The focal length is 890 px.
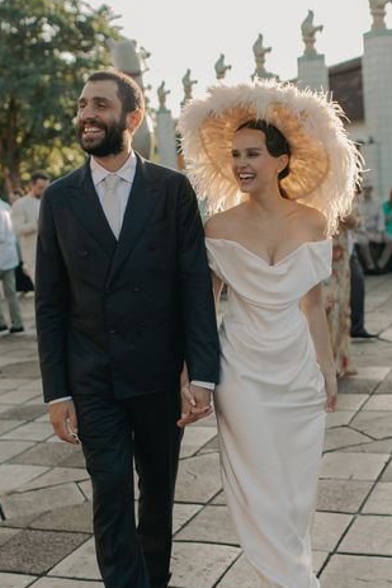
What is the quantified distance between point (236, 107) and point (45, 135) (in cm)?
3093

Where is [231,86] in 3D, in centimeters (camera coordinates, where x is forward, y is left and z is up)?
(331, -13, 76)

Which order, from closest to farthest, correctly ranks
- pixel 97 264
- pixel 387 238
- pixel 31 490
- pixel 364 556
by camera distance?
pixel 97 264 < pixel 364 556 < pixel 31 490 < pixel 387 238

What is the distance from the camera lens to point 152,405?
318 cm

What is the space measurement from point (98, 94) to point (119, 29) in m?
33.9

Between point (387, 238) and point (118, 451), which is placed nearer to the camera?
point (118, 451)

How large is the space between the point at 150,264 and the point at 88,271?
0.70 ft

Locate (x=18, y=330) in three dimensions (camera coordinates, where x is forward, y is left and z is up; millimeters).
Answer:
(11987, 2377, -496)

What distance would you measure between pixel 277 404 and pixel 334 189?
3.03ft

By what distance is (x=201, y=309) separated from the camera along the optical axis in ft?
10.3

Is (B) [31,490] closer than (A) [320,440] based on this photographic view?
No

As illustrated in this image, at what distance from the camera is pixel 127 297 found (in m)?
3.08

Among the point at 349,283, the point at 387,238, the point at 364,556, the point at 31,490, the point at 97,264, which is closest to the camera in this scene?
the point at 97,264

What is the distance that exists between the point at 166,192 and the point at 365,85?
1824cm

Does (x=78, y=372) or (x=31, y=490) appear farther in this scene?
(x=31, y=490)

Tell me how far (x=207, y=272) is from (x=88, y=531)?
1.97 meters

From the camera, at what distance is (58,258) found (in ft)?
10.3

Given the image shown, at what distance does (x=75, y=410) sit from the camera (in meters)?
3.15

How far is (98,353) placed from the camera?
10.2ft

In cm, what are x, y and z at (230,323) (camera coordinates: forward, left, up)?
(324, -13, -11)

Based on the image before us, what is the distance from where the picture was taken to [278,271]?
319 cm

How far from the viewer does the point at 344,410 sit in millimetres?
6536

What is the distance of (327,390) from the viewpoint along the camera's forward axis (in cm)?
346
